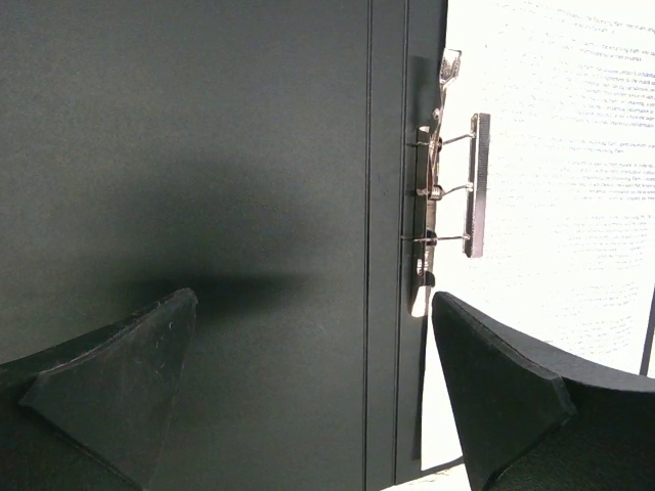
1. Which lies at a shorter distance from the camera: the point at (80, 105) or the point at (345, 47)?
the point at (80, 105)
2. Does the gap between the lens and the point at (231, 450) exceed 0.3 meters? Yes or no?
no
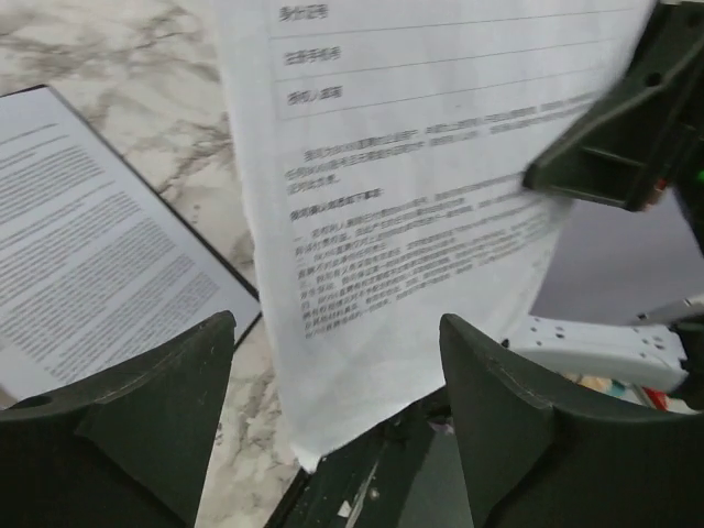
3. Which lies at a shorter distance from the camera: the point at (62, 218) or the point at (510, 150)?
the point at (510, 150)
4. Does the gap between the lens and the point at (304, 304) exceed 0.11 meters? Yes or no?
yes
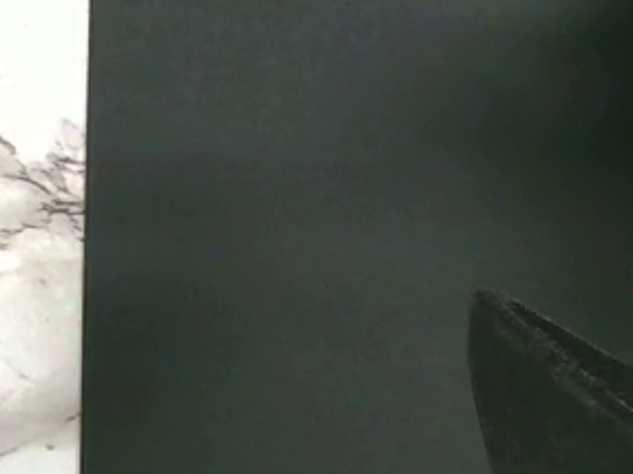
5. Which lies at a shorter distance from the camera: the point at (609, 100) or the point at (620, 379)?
the point at (620, 379)
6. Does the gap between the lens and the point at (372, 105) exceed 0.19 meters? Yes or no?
yes
